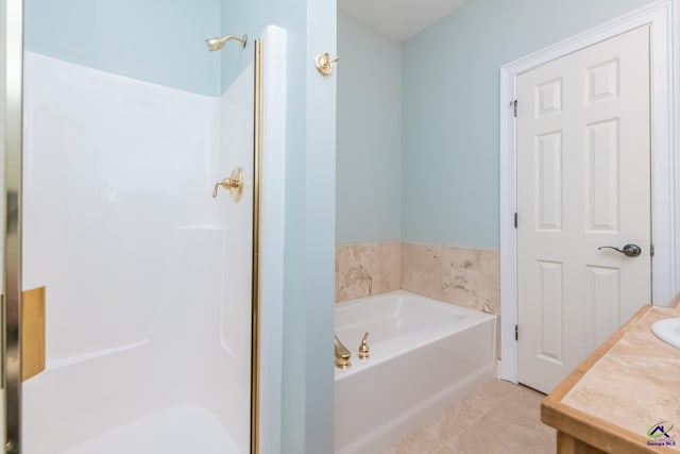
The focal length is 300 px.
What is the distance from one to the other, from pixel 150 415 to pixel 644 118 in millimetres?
2693

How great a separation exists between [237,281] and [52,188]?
84 cm

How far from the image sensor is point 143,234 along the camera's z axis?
1438 mm

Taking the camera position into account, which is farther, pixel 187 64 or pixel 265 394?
pixel 187 64

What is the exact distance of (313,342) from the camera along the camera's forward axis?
1.03 meters

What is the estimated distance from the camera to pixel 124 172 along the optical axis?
1.39 metres

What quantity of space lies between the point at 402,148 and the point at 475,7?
3.48 feet

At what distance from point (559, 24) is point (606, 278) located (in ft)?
4.60

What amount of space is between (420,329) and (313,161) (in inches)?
64.5

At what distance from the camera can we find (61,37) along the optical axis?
4.10 ft

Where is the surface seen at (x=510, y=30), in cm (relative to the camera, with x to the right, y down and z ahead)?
(107, -124, 189)

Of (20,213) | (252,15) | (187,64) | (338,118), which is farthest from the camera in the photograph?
(338,118)

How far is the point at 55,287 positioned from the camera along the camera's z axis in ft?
4.05

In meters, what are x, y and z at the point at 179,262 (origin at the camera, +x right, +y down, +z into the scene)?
(-0.82, 0.18, 1.52)

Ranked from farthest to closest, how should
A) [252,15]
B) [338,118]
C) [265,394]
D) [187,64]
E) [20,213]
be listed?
1. [338,118]
2. [187,64]
3. [252,15]
4. [265,394]
5. [20,213]

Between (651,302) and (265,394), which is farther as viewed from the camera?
(651,302)

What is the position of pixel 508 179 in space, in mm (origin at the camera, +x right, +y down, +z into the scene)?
(1064, -302, 1899)

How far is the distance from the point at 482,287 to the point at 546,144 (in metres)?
0.96

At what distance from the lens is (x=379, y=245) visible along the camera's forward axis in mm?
2445

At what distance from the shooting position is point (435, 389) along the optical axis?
1.58 metres

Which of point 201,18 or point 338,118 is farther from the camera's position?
point 338,118

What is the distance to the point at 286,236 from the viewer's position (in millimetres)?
1090

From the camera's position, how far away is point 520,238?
186 cm
